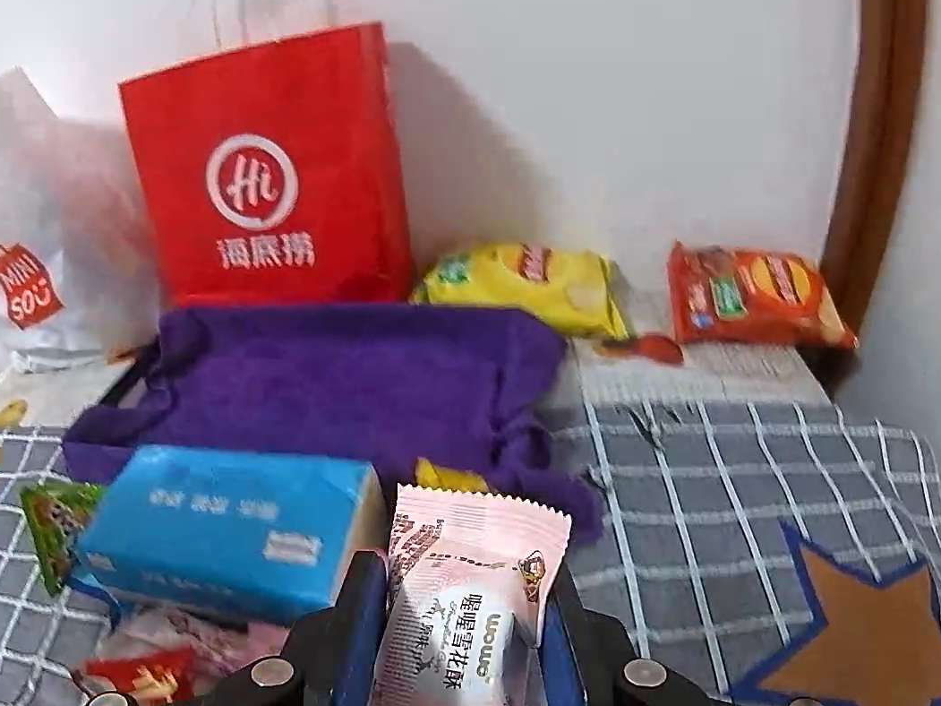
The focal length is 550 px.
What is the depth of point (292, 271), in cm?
45.2
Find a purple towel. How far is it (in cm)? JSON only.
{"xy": [390, 386], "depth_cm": 42.1}
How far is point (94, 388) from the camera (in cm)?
45.2
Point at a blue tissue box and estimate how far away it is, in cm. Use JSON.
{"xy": [226, 536], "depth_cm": 24.3}
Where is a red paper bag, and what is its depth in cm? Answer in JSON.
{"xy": [266, 151], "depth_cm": 38.1}
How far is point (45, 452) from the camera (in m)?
0.37
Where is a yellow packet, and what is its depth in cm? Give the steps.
Location: (564, 288)
Edge pixels: (426, 276), (612, 297)
Span in pixels = √((612 - 426)² + (297 - 276)²) = 187 px
Real span ≈ 16.5 cm
Depth = focal length · real span / span in pixels = 550 · 16.5 / 187 = 48.5 cm
